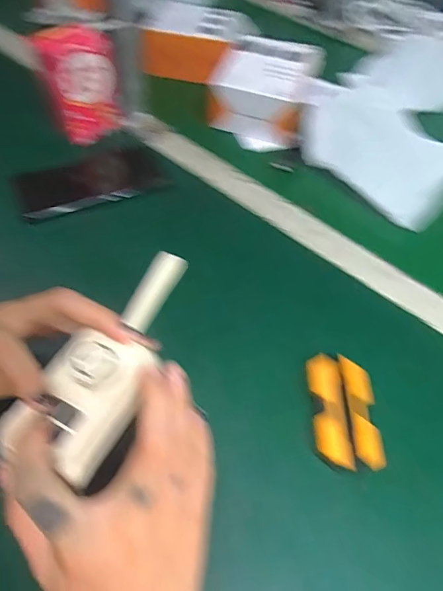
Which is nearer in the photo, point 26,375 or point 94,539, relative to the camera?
point 94,539

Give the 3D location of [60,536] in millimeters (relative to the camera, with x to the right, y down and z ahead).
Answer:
(-70, 105, 177)

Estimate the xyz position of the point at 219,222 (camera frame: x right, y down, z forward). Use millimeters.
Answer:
(-2, -77, 430)

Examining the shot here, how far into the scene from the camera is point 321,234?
1.406 ft

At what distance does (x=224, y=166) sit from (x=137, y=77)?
17.5cm

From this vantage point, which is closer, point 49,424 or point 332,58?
point 49,424

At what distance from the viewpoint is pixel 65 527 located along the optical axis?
0.578ft

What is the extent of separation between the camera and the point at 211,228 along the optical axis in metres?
0.426

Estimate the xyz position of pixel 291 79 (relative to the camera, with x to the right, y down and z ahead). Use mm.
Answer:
(87, -269, 507)

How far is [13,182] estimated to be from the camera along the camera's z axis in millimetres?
582

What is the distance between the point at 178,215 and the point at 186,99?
230 millimetres

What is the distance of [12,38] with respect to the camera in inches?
25.50

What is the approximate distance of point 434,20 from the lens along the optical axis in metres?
0.708

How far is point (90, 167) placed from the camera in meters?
0.523

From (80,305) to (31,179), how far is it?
0.399m

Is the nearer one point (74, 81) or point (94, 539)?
point (94, 539)

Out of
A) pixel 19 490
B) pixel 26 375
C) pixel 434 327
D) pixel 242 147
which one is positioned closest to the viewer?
pixel 19 490

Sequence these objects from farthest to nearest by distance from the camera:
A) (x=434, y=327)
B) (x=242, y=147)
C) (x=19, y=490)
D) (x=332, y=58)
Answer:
1. (x=332, y=58)
2. (x=242, y=147)
3. (x=434, y=327)
4. (x=19, y=490)

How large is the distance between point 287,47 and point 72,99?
0.279 metres

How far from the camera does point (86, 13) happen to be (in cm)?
71.0

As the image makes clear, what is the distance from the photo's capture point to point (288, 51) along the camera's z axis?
0.516 meters

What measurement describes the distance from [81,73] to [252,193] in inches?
8.90

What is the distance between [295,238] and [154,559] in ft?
1.052
